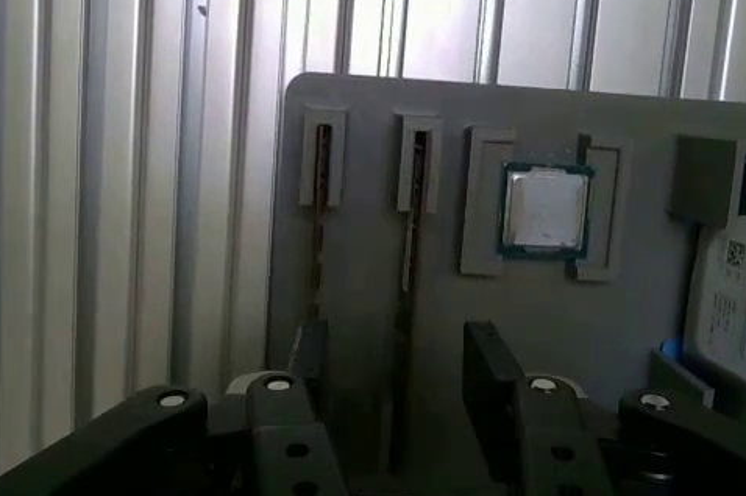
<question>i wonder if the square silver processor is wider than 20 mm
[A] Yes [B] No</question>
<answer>[A]</answer>
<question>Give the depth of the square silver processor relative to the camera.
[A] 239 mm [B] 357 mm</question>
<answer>[A]</answer>
